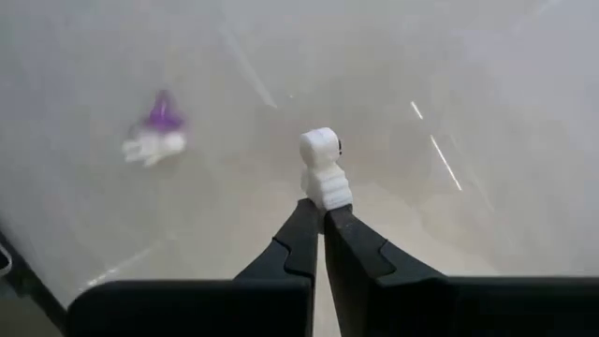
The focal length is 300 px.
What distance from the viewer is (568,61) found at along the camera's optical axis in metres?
0.150

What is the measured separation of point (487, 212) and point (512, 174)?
24 mm

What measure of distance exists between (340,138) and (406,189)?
4.7 cm

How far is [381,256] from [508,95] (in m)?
0.137

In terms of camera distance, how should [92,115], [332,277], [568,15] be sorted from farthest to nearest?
[92,115] > [568,15] > [332,277]

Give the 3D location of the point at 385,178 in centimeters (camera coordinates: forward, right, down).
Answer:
(17.0, 4.9, 0.6)

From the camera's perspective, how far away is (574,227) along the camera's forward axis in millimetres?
165

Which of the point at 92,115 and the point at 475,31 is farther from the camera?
the point at 92,115

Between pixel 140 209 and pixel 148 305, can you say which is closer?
pixel 148 305

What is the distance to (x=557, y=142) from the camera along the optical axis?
15.7 centimetres

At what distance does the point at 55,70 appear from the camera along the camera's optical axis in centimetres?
17.8

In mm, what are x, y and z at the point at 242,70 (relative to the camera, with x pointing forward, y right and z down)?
(167, -29, -53)

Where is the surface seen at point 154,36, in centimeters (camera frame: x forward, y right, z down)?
(16.8, -7.8, -7.2)

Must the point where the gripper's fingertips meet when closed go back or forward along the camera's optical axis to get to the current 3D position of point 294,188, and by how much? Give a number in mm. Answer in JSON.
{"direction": "forward", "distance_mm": 67}

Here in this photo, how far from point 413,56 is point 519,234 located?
0.375 feet

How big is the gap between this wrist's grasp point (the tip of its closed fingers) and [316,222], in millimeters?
21

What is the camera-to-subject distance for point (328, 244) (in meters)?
0.096

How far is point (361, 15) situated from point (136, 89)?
0.429 feet

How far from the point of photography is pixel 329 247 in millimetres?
94

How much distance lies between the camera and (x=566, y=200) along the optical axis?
0.163 metres

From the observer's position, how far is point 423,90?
159mm

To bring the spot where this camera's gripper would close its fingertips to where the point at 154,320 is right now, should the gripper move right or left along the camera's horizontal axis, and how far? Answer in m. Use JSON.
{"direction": "left", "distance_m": 0.027}

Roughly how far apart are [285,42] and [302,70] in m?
0.017

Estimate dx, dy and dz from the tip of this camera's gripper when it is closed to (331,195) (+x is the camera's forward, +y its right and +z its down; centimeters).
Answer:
(-0.7, 0.1, -0.9)

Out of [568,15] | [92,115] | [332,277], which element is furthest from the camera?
[92,115]

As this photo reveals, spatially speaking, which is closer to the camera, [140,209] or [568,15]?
[568,15]

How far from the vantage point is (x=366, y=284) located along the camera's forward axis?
0.066m
